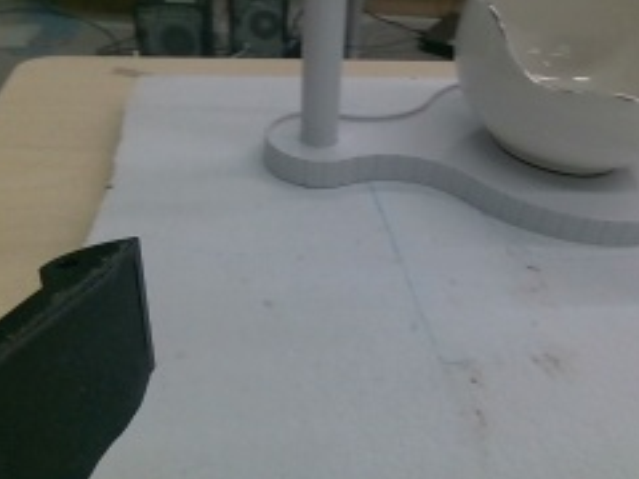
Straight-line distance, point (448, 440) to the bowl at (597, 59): 25.8 cm.
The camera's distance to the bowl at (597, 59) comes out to 33.3 cm.
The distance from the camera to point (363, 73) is 46.9 cm.
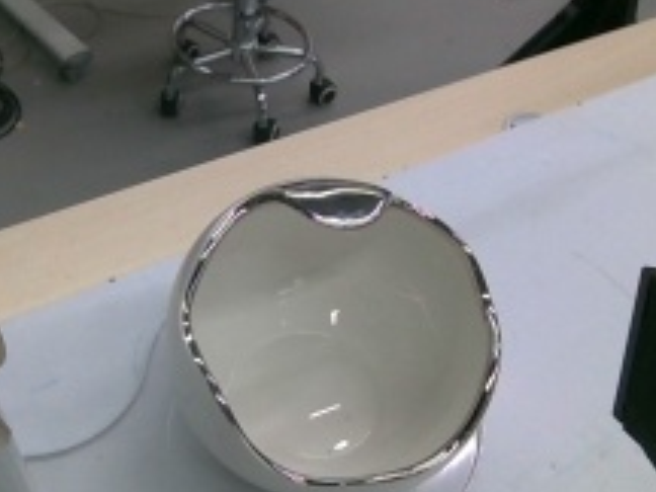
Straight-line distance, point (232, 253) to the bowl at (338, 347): 8.5 cm.
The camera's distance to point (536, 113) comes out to 57.7 cm.
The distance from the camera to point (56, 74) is 148.5 cm.
